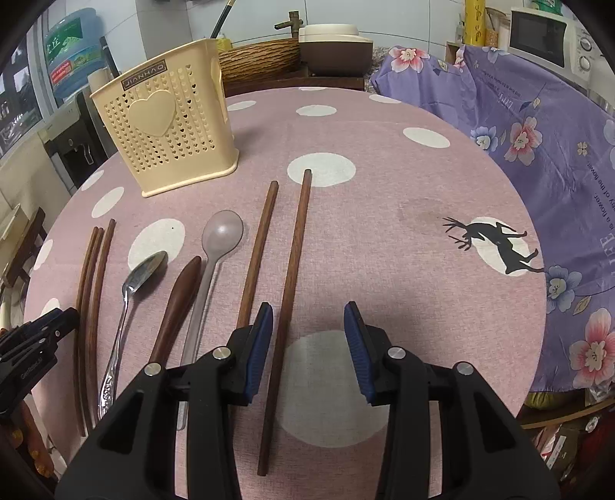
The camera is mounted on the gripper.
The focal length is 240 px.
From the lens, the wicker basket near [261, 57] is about 0.590 m away.
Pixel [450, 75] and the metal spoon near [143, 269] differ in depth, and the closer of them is the metal spoon near [143, 269].
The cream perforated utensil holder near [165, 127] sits 0.188 m from the camera.
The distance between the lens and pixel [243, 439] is 0.094 m.
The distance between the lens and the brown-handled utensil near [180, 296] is 0.144 m.
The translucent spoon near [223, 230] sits 0.175 m from the camera.
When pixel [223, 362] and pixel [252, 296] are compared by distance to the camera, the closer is pixel [223, 362].
